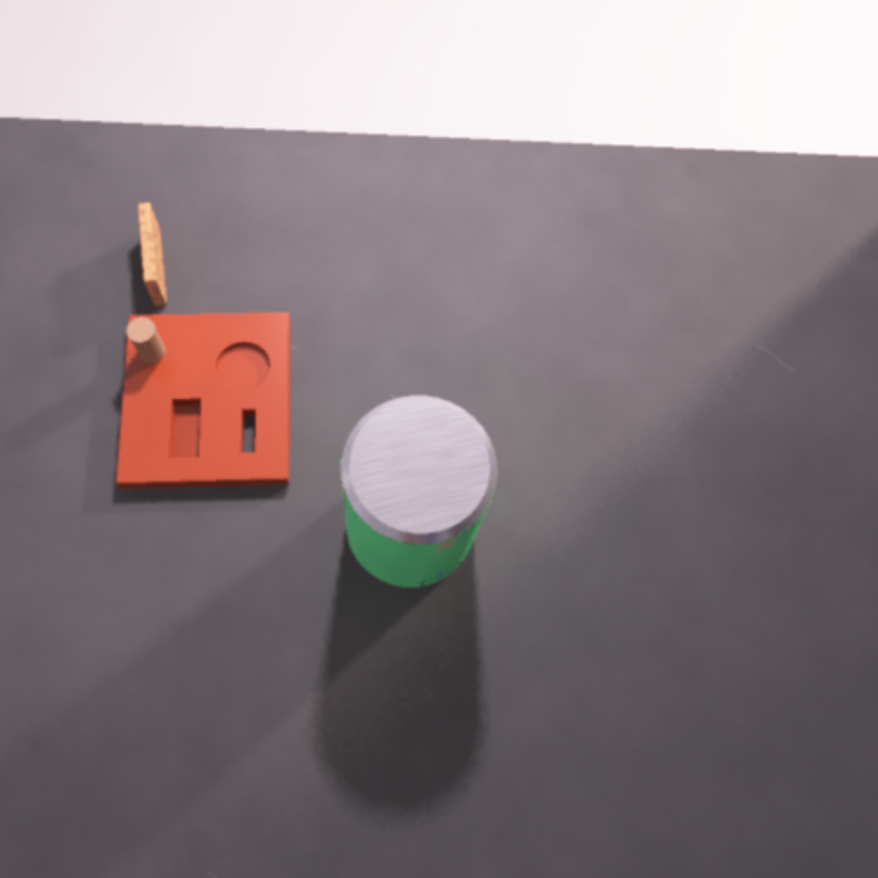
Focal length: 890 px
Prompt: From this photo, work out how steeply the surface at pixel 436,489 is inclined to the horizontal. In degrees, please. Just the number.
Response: 0

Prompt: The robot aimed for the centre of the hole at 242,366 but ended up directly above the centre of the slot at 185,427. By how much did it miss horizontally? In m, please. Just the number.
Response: 0.05

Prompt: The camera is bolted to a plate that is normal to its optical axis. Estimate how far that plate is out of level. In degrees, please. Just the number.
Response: 21

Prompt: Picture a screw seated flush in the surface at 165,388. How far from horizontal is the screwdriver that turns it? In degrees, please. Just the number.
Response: 89

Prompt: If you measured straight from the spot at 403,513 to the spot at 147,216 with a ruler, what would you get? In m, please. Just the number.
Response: 0.27

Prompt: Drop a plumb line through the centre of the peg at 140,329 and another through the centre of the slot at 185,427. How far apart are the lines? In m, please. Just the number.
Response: 0.05

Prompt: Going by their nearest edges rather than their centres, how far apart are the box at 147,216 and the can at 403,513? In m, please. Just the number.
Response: 0.17

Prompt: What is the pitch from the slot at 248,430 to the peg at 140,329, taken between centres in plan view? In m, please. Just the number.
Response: 0.08

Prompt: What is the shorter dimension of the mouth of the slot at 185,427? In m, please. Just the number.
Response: 0.02

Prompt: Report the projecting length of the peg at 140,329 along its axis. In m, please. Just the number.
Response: 0.03

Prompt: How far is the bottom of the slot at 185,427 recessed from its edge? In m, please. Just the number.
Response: 0.01

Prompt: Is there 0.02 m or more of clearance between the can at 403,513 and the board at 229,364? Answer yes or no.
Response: Yes.

